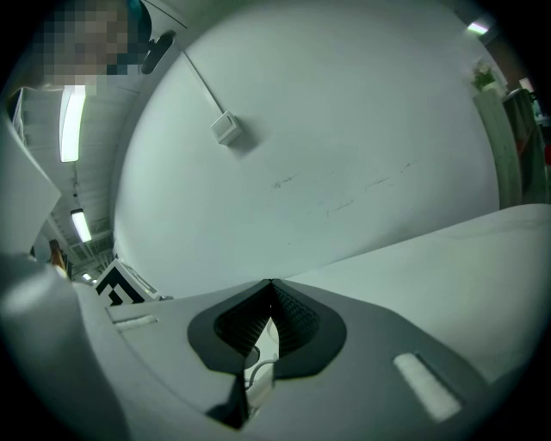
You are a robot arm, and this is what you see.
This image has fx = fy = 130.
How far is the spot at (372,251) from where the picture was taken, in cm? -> I'd estimate 34.8cm.
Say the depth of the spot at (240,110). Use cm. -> I'd estimate 37.0cm.
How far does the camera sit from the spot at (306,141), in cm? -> The spot at (306,141) sits about 34.1cm away.
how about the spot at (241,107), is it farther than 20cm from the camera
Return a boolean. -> true
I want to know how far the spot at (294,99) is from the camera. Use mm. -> The depth is 315mm.
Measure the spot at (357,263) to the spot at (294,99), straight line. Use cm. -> roughly 53.3cm
